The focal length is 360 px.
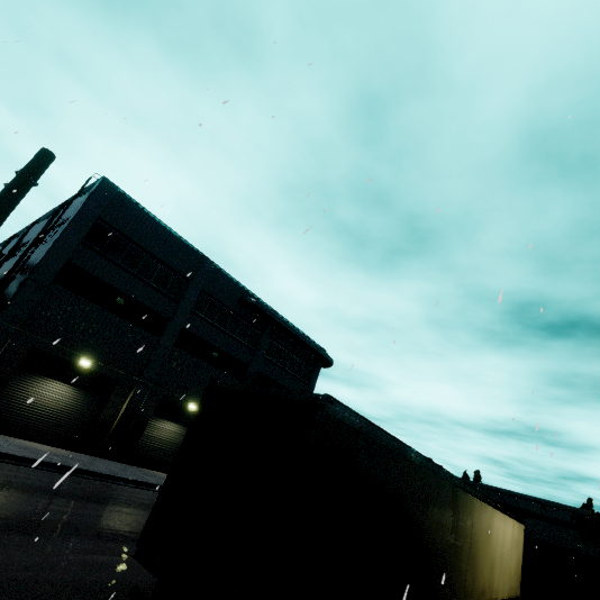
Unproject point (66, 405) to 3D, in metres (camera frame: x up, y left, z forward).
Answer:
(-6.09, 13.32, 21.41)

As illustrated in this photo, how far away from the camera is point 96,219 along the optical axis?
74.4ft

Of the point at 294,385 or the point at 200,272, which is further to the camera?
the point at 294,385

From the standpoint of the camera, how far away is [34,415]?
66.6ft

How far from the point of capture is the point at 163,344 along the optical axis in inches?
993

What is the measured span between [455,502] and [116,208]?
24.2 m

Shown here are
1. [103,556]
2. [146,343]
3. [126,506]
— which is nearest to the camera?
[103,556]

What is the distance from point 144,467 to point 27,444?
25.5 ft

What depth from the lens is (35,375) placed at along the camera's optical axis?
2045 centimetres

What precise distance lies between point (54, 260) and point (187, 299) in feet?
26.8

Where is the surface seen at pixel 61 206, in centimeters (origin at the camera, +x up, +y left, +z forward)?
(696, 1778, 2854)

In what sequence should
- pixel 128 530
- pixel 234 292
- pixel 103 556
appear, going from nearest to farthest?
pixel 103 556, pixel 128 530, pixel 234 292

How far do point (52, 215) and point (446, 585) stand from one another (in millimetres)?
32400

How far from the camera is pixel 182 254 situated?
1059 inches

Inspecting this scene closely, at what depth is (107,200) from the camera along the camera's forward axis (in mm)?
23187

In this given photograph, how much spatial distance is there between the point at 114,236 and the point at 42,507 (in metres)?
17.0

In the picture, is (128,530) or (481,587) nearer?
(481,587)

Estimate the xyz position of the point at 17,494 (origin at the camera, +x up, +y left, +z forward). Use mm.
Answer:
(-5778, 8297, 10983)

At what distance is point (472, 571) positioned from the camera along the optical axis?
8.96 metres

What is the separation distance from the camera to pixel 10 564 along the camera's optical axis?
679 cm

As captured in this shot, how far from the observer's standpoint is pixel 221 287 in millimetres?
29250

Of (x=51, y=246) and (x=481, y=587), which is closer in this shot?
(x=481, y=587)

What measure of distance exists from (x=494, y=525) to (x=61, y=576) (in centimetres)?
1148
